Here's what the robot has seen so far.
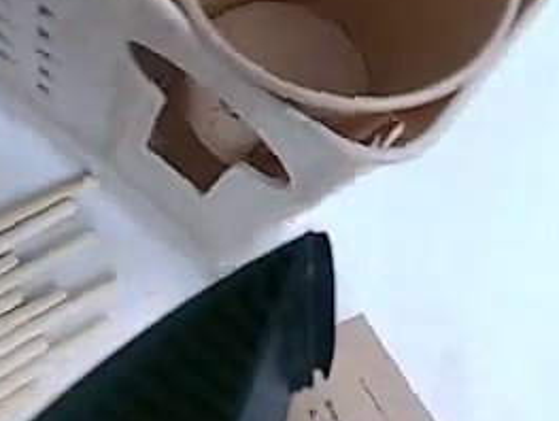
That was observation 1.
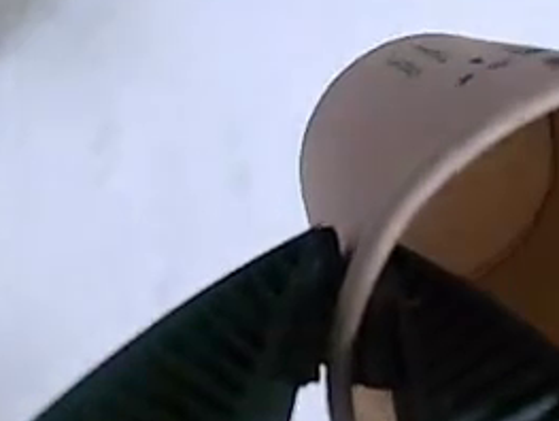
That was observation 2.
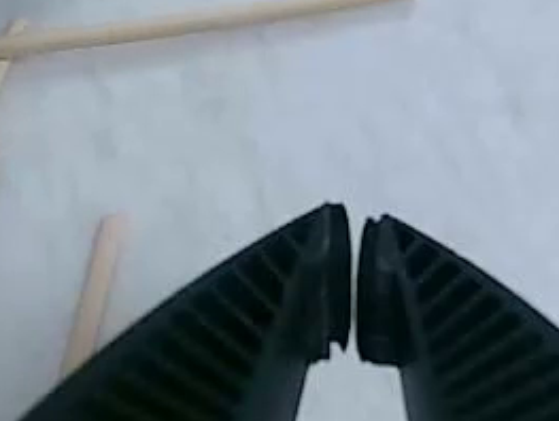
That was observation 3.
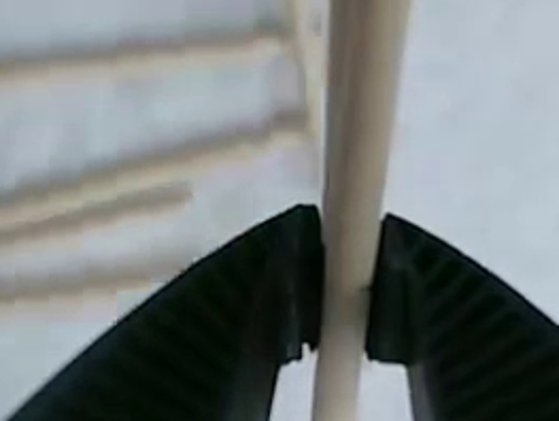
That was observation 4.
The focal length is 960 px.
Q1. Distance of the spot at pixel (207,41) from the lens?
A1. 8.7 in

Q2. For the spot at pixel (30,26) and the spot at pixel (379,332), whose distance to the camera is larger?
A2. the spot at pixel (30,26)

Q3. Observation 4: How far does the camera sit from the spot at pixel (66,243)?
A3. 9.3 in

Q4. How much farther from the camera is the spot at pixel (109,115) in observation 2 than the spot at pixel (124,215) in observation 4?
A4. 3.1 in

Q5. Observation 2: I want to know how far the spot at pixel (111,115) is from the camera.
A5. 12.3 in

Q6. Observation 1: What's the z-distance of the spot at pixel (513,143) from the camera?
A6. 13.9 in

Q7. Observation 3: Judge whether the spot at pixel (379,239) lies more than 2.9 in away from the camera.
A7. yes

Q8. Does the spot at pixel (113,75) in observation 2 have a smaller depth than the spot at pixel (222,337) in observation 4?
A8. no

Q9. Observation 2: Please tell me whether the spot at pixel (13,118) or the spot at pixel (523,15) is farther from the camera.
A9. the spot at pixel (523,15)

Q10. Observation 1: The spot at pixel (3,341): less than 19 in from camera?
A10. yes

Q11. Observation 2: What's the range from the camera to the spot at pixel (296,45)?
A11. 13.0 in

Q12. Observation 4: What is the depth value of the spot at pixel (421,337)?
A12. 4.4 in

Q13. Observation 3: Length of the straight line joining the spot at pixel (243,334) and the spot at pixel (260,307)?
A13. 0.3 in

